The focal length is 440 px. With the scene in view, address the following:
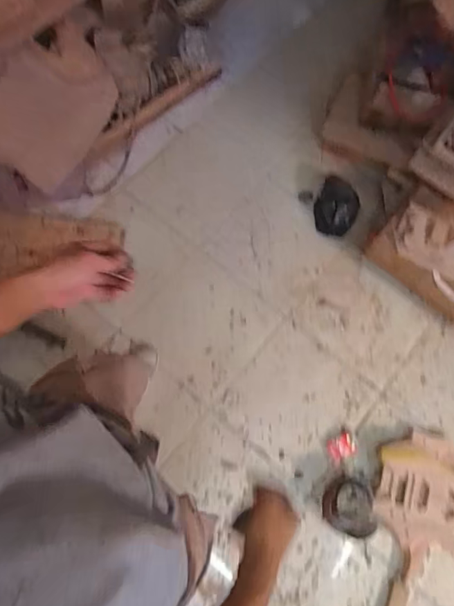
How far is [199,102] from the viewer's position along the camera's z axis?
5.562ft

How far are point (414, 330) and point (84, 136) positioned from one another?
1.305m

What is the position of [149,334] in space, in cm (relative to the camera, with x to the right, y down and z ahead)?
(-25.1, 10.5, 143.1)

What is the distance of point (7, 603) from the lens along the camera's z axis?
192 millimetres

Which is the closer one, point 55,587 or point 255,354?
point 55,587

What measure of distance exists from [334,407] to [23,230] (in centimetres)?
120.3

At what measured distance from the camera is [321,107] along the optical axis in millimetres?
1580

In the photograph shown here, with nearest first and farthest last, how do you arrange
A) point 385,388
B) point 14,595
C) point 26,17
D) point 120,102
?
point 14,595
point 26,17
point 385,388
point 120,102

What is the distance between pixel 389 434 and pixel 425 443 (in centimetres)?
10.5

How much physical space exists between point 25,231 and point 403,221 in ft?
4.151

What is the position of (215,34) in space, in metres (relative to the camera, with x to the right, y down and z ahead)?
(-0.042, -1.024, 1.686)

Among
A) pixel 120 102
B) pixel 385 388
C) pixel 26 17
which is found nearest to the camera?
pixel 26 17

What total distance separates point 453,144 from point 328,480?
3.248 feet

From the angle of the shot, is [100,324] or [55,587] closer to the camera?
[55,587]

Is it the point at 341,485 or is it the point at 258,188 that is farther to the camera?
the point at 258,188

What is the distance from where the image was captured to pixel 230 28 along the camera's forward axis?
65.87 inches

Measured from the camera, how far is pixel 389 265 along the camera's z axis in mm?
1485

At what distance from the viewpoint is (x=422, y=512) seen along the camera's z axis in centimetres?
122.0

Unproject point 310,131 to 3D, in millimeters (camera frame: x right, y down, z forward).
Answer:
(305, -625, 1595)

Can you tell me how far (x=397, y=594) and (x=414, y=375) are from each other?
25.01 inches

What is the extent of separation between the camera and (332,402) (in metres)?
1.368

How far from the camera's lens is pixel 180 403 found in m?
1.358

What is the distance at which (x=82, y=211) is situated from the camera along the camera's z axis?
1.568 meters
